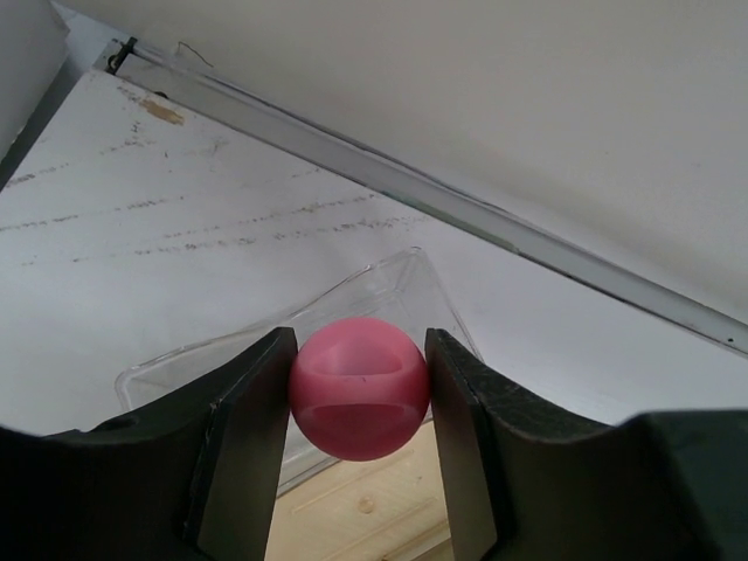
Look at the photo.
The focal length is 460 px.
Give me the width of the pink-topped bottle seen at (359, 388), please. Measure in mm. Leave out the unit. 39
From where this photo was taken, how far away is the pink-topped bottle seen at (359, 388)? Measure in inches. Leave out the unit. 5
